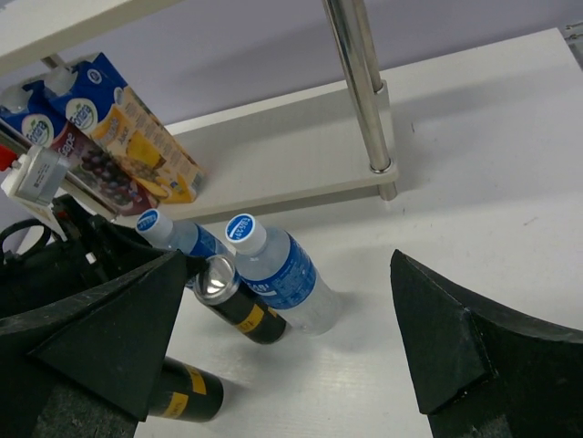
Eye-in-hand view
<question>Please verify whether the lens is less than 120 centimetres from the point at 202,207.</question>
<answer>yes</answer>
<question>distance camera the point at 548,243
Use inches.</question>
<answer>The camera is 16.0 inches from the point at 548,243.</answer>
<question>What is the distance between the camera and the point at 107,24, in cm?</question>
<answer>Estimated at 31.1 centimetres.</answer>
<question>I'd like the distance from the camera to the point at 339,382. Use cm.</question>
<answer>I'd say 40.4 centimetres.</answer>
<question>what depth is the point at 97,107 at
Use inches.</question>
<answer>Around 16.5 inches.</answer>
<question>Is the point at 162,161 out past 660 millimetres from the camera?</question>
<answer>no</answer>
